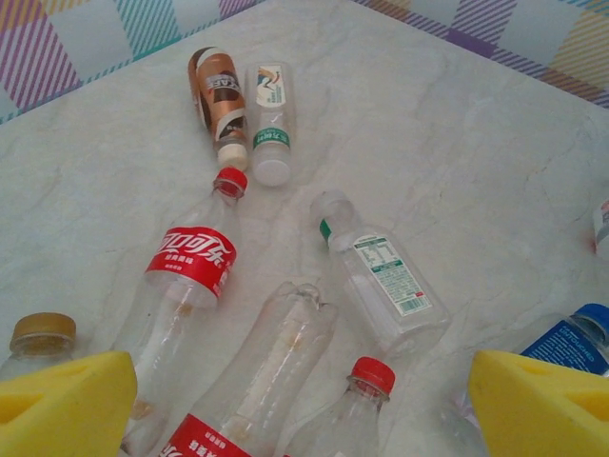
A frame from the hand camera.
Question: camera to pixel (257, 194) distance pls
(Unit: cm) Format: JSON
Answer: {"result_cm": 40.3}

Question: Is the distance from the camera to pixel (49, 188) smaller than the distance from the camera to pixel (540, 49)? Format: JSON
Answer: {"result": true}

Question: Is pixel (25, 89) or pixel (164, 413) the nearer one? Format: JSON
Answer: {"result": "pixel (164, 413)"}

Question: Tell me the distance between the camera and pixel (582, 64). (Unit: cm) Format: JSON
Answer: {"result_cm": 56.6}

